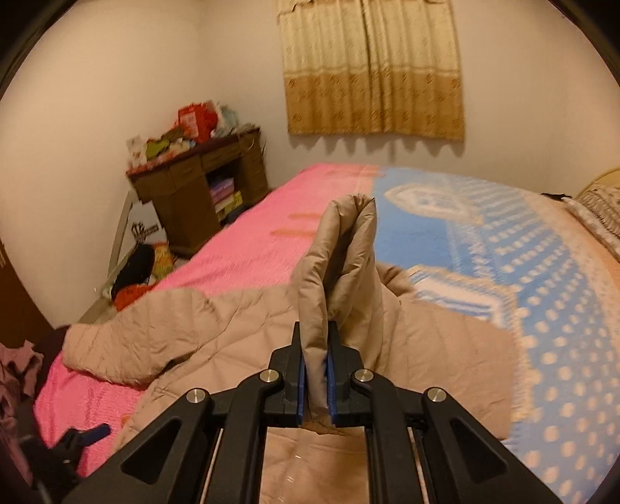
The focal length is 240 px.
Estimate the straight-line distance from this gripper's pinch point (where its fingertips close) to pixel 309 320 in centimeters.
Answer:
3.8

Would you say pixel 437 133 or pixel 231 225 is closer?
pixel 231 225

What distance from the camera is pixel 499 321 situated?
32.2 cm

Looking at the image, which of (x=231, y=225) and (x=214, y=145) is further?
(x=214, y=145)

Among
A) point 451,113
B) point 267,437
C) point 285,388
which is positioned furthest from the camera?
point 451,113

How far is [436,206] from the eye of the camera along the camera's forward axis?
68.5cm

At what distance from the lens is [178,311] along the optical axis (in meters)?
0.318

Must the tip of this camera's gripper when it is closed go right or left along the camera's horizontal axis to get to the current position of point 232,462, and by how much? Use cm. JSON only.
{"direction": "left", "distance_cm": 2.1}

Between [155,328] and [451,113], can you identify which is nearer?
[155,328]

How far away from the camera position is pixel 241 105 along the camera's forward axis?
5.795ft

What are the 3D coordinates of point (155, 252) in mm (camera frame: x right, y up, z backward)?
(-1098, 98, -1386)

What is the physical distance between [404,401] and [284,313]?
12.47 inches

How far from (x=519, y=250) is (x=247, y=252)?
724mm

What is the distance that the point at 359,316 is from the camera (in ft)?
0.410

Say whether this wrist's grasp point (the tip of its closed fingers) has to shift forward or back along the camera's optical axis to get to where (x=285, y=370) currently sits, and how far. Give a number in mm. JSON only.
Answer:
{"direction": "back", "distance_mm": 47}

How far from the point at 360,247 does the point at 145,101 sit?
209.5 centimetres

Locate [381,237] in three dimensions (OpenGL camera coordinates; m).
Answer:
(0.163, 0.069, -0.561)

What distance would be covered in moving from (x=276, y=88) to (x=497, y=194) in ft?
5.964

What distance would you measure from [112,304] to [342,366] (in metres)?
1.748

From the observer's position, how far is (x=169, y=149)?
47.35 inches

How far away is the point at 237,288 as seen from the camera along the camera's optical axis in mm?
457

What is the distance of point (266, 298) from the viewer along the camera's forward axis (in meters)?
0.400

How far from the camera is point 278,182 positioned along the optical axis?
2.172m

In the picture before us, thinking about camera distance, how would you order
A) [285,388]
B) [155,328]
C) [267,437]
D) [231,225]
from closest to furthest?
1. [285,388]
2. [267,437]
3. [155,328]
4. [231,225]

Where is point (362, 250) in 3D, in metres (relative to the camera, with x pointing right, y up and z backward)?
(0.023, 0.007, -0.111)

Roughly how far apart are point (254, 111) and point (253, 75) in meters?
0.362

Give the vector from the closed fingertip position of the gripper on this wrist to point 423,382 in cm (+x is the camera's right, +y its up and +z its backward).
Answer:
(13.8, -11.2, -12.6)
